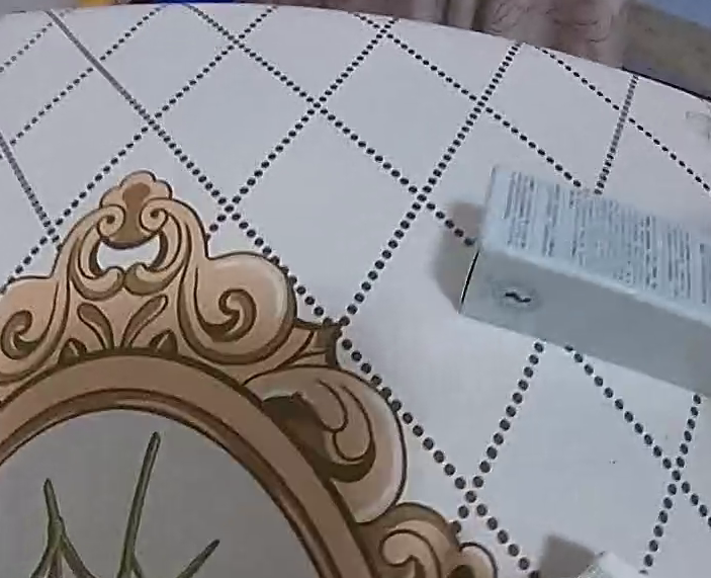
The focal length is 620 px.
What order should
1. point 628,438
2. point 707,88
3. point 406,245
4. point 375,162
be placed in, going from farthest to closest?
1. point 707,88
2. point 375,162
3. point 406,245
4. point 628,438

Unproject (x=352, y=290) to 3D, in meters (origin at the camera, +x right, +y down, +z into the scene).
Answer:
(-0.001, 0.000, 0.198)

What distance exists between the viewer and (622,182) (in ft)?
0.76

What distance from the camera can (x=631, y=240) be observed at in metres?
0.17

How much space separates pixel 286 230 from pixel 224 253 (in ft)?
0.07

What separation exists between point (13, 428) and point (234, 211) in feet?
0.34

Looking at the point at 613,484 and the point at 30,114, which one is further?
the point at 30,114

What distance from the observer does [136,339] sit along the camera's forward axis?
18.6 cm

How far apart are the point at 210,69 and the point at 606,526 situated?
0.24 meters

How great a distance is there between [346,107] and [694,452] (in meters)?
0.18

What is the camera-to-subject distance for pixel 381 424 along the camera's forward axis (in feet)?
0.57

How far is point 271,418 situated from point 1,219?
0.14 meters

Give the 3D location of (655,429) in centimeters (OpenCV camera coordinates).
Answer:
(9.5, 4.0, 17.5)

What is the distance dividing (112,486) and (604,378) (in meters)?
0.15

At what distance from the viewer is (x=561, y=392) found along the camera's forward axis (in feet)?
0.59

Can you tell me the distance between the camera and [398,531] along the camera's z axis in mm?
156

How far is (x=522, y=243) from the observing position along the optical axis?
0.549 feet

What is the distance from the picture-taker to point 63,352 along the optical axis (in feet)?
0.60

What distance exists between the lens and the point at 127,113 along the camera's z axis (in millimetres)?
245

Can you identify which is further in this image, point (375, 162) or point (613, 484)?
point (375, 162)

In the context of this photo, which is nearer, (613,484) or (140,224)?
(613,484)

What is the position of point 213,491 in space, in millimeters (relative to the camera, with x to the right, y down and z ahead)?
(-39, 55, 161)

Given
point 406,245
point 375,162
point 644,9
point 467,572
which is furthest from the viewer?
point 644,9
